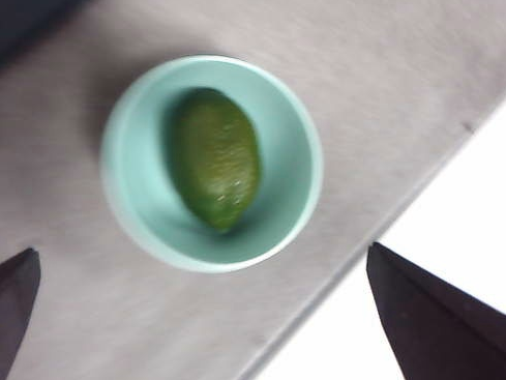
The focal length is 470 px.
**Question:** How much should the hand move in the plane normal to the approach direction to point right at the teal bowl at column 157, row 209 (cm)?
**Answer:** In the gripper frame, pointing the fingers straight at the teal bowl at column 157, row 209 calls for a shift of 3.1 cm left and 7.2 cm down.

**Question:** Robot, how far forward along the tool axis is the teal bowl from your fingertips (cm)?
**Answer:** The along-axis distance from the fingertips to the teal bowl works out to 16.0 cm.

